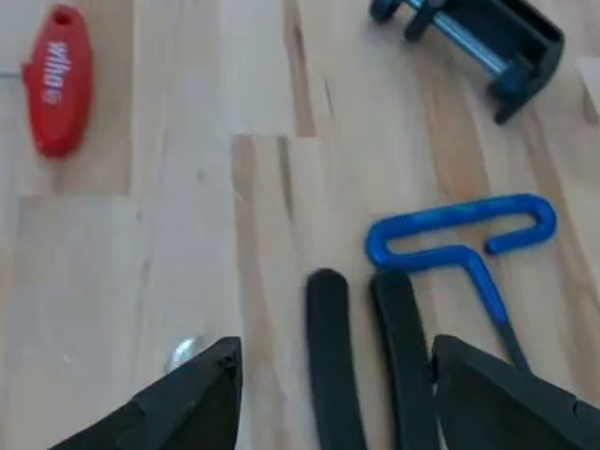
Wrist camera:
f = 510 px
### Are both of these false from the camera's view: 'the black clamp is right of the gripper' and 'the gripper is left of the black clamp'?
no

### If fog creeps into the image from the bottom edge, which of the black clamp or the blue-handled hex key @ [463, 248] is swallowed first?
the blue-handled hex key

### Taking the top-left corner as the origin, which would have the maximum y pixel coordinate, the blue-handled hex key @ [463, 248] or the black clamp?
the blue-handled hex key

